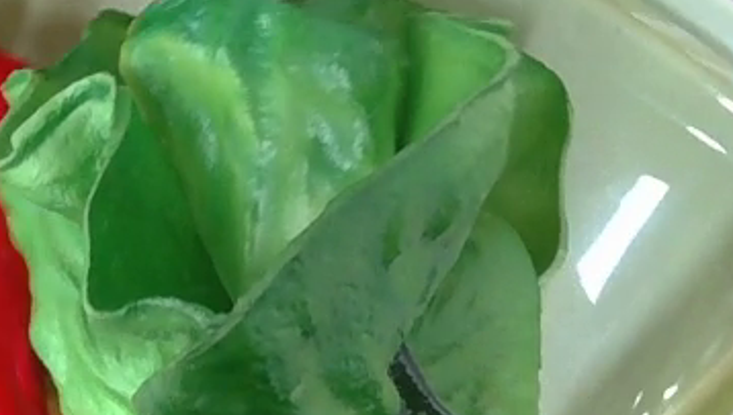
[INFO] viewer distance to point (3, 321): 6.8 in
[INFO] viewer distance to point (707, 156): 8.1 in
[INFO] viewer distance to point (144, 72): 4.5 in
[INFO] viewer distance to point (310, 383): 3.2 in
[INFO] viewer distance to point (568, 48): 8.0 in
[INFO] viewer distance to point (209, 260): 4.4 in
